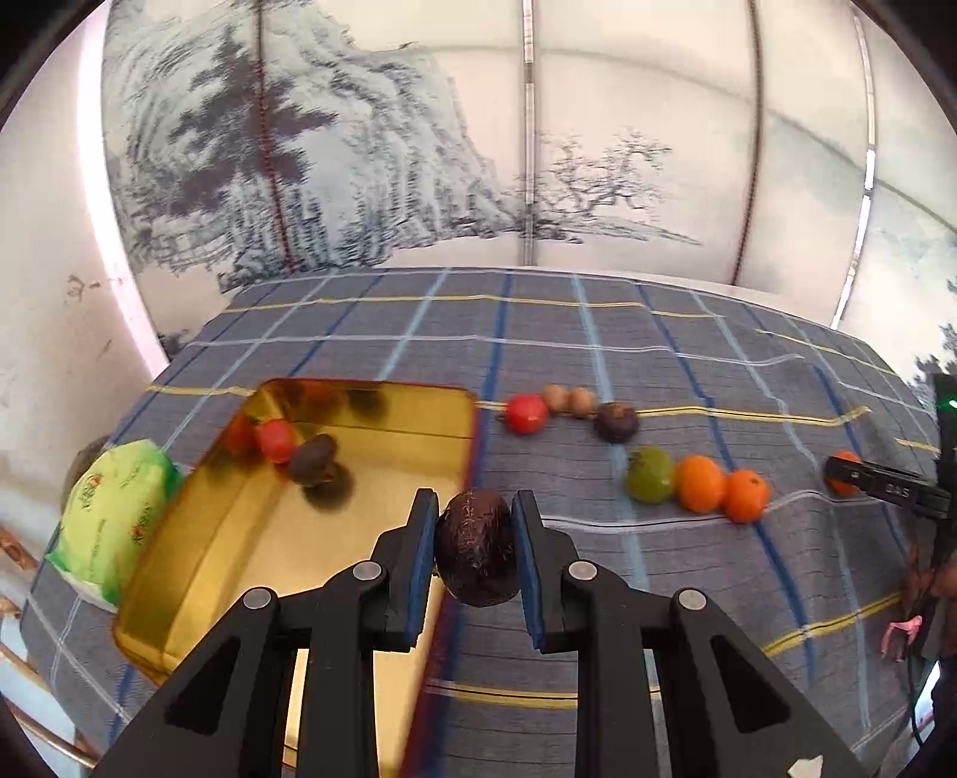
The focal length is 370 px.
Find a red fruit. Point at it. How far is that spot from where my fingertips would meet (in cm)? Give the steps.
Where the fingertips would meet: at (475, 503), depth ≈ 13.1 cm
Red fruit: at (527, 413), depth ≈ 27.0 cm
Ahead = object depth - fingertip depth = 27.0 - 13.1 = 13.9 cm
Right of the fingertips ≈ 3.8 cm
Down from the fingertips ≈ -3.0 cm
Distance = √(ahead² + right² + down²) = √(13.9² + 3.8² + (-3.0)²) = 14.7 cm
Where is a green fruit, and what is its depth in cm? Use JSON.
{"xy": [651, 482], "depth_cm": 21.3}
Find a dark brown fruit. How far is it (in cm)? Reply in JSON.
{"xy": [475, 548], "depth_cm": 9.8}
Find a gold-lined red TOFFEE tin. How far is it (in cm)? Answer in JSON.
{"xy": [238, 556], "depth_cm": 19.5}
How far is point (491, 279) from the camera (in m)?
0.536
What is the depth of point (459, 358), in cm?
36.8
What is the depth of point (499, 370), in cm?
35.2
